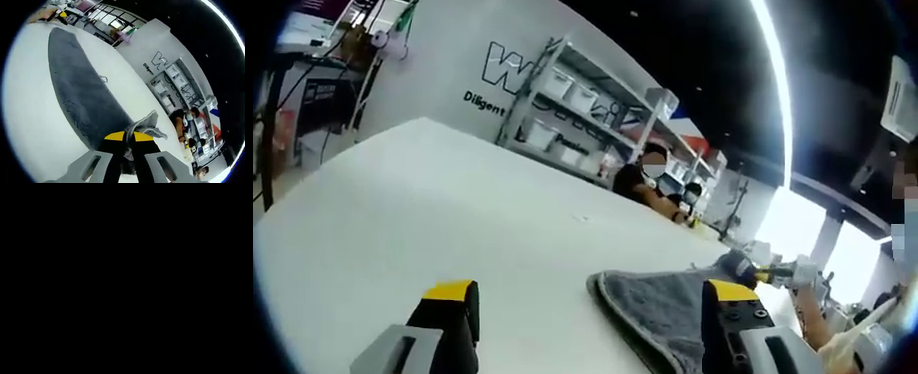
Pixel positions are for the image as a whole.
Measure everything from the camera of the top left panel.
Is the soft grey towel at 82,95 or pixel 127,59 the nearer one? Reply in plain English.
Depth-wise, of the soft grey towel at 82,95 and pixel 127,59, the nearer is the soft grey towel at 82,95.
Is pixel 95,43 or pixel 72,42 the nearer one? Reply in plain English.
Depth-wise, of pixel 95,43 and pixel 72,42, the nearer is pixel 72,42.
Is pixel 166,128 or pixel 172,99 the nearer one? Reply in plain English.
Depth-wise, of pixel 166,128 and pixel 172,99, the nearer is pixel 166,128.
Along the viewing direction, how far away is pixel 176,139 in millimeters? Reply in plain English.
Pixel 176,139 lies at roughly 647 millimeters from the camera.
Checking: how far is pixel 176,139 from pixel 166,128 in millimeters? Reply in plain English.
The distance of pixel 176,139 from pixel 166,128 is about 320 millimeters.
